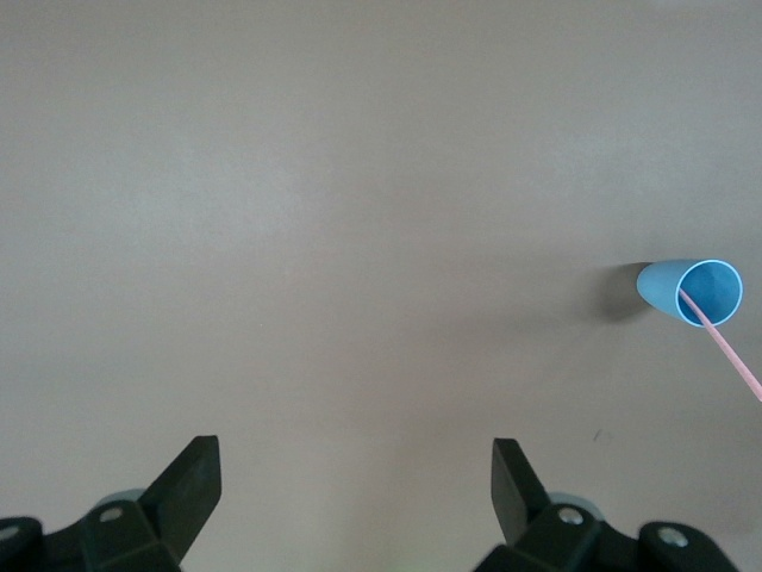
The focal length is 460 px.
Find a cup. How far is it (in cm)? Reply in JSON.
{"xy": [694, 294], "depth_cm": 58.7}
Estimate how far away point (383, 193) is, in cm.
60.1
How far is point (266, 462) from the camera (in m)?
0.653
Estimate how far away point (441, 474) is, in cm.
66.0
